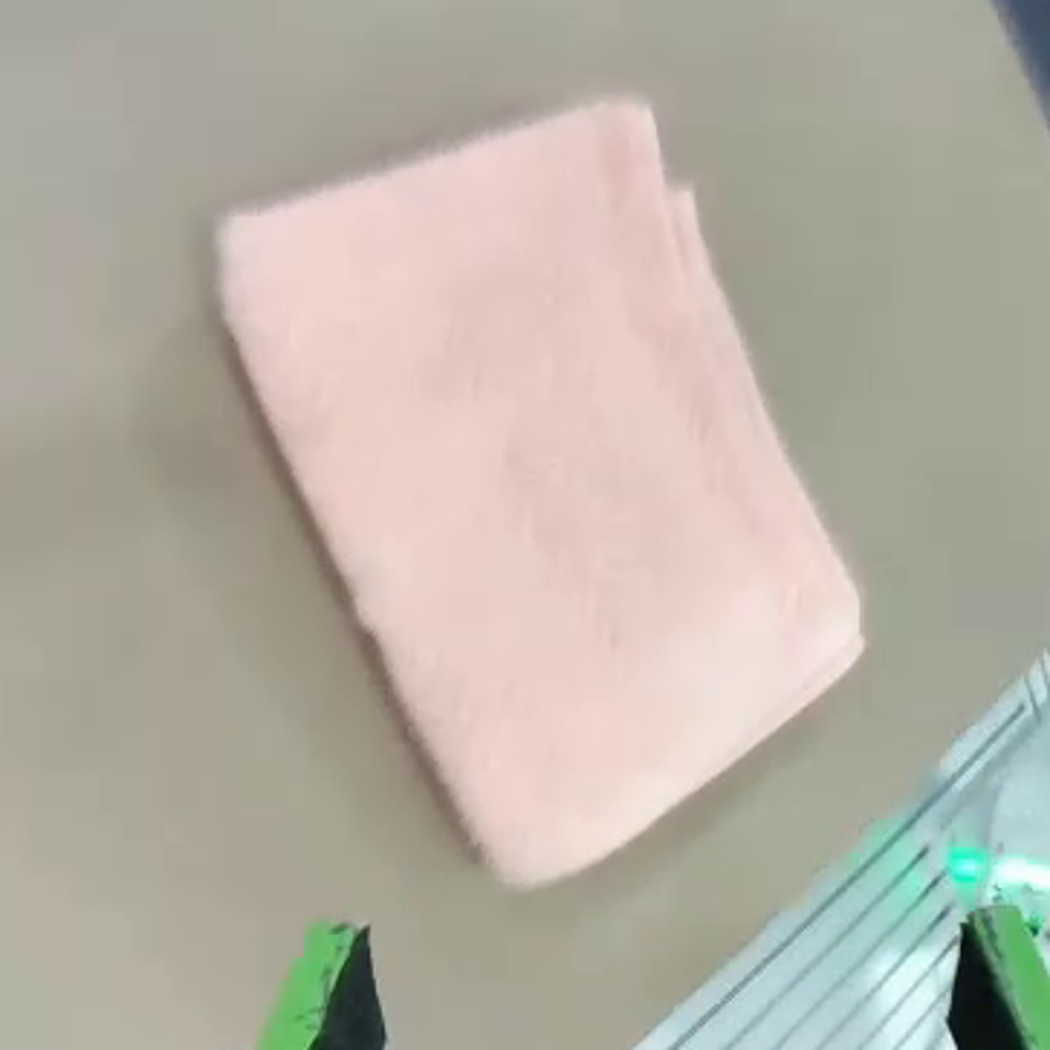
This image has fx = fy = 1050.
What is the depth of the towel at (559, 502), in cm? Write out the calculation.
True span ~ 25.5 cm
Endpoints: (420, 163), (681, 797)
Span in pixels = sqrt((681 - 420)**2 + (797 - 163)**2) = 686 px
Depth = focal length * true span / span in pixels = 1050 * 25.5 / 686 = 39.0 cm
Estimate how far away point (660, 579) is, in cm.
40.8
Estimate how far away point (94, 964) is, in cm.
31.1
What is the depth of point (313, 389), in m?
0.327
